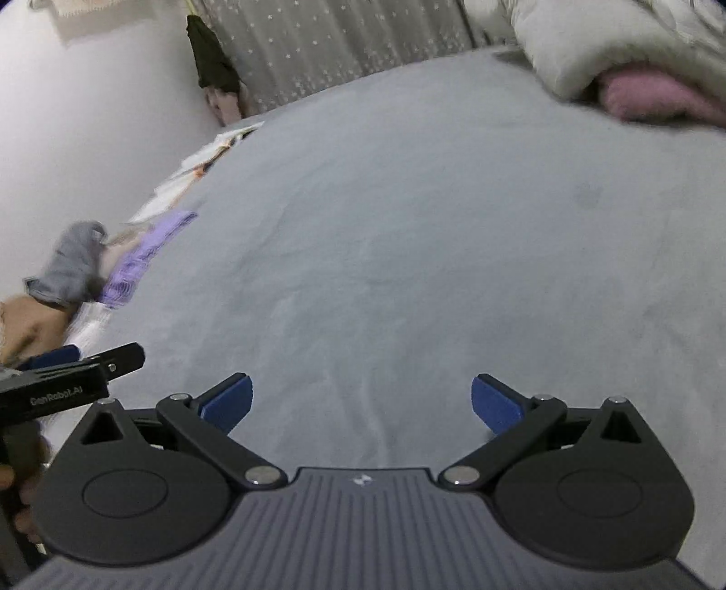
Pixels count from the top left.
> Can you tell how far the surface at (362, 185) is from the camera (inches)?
17.8 in
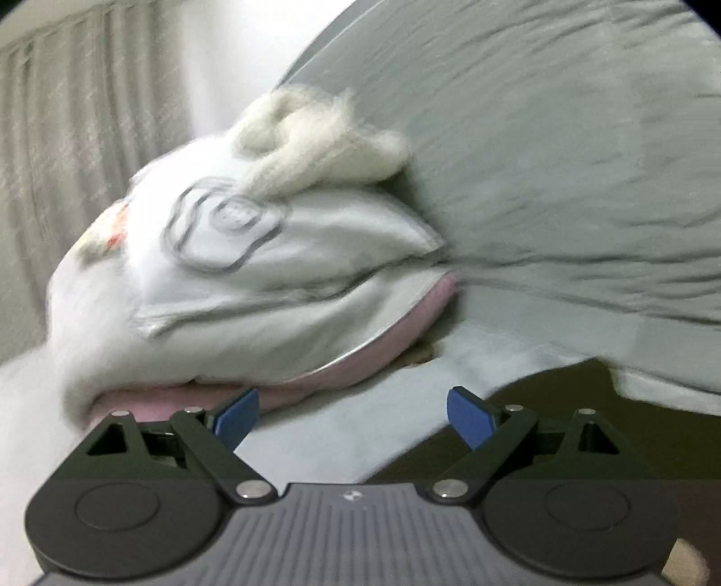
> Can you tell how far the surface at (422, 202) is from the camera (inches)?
18.1 in
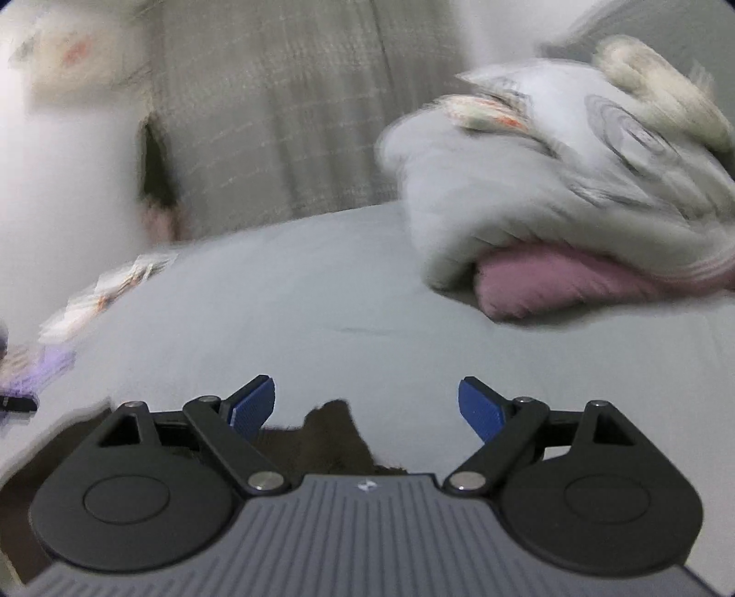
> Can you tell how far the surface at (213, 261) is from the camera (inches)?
38.7 in
